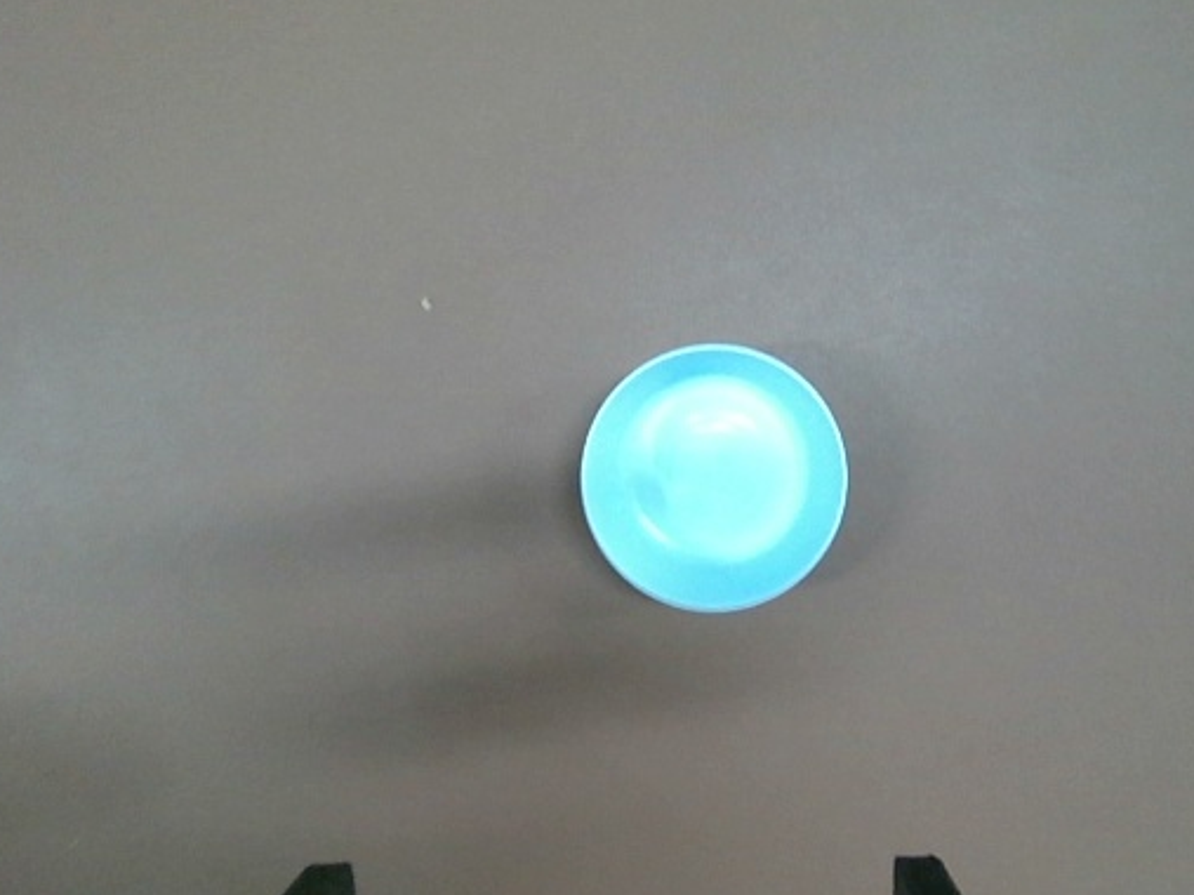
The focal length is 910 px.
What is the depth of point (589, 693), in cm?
47.5
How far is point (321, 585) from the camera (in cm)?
46.9
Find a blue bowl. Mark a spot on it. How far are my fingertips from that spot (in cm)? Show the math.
Where the fingertips would meet: at (626, 877), depth ≈ 16.4 cm
Blue bowl: at (714, 476), depth ≈ 45.2 cm
Ahead = object depth - fingertip depth = 45.2 - 16.4 = 28.8 cm
Right of the fingertips ≈ 2.5 cm
Down from the fingertips ≈ -9.4 cm
Total distance = sqrt(ahead^2 + right^2 + down^2) = sqrt(28.8^2 + 2.5^2 + (-9.4)^2) = 30.4 cm
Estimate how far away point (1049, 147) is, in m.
0.42
